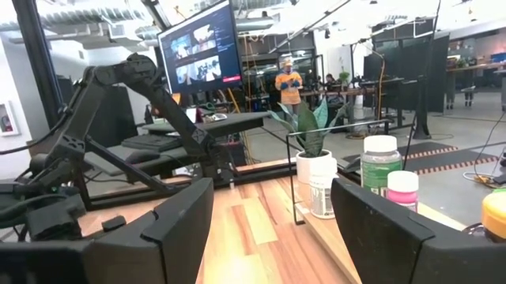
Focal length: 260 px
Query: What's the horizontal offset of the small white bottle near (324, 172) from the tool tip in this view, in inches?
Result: I'd say 4.1 inches to the right.
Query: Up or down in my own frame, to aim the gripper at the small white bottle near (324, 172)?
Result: The gripper should go down.
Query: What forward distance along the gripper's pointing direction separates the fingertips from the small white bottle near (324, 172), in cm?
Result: The small white bottle near (324, 172): 26.7 centimeters.
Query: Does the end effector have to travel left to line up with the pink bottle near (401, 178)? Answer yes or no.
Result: No
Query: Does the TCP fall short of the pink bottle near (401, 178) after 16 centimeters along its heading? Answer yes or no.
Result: Yes
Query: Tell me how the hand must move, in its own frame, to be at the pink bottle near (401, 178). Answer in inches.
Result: Go 7.8 inches to the right, 4.5 inches down and 8.5 inches forward.
